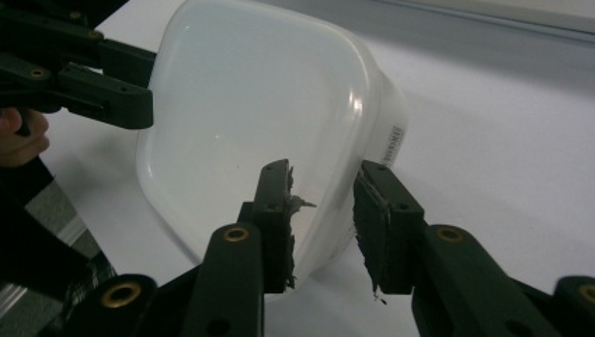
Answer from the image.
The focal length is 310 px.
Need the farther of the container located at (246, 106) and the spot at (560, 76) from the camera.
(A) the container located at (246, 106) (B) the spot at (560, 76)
(B)

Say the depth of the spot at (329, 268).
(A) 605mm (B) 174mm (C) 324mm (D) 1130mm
(B)

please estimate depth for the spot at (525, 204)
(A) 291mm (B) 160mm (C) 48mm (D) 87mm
(B)

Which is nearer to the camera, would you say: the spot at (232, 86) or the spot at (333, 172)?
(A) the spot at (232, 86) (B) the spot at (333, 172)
(B)

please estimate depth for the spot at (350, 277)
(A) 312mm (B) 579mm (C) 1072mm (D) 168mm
(D)

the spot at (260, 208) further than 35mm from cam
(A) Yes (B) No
(A)

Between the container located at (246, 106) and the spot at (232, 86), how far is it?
13mm

